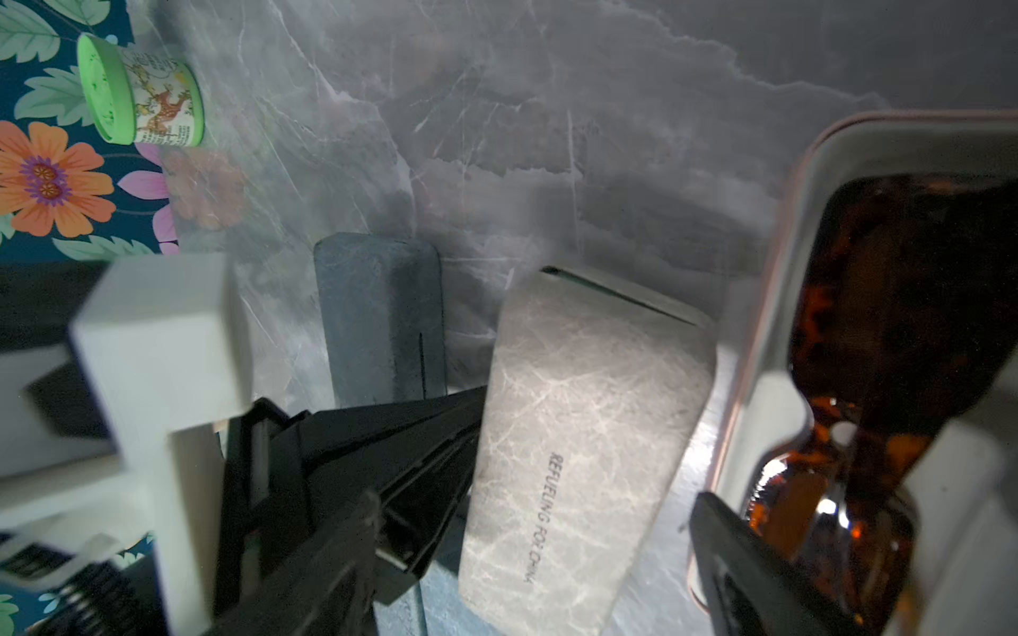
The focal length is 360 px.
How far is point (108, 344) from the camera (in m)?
0.06
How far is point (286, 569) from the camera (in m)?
0.07
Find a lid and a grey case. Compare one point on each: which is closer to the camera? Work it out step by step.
Lid: pixel (101, 67), depth: about 25.2 cm
Grey case: pixel (602, 367), depth: about 9.7 cm
Depths: 9.7 < 25.2
Closer to the camera: grey case
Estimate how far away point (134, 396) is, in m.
0.07
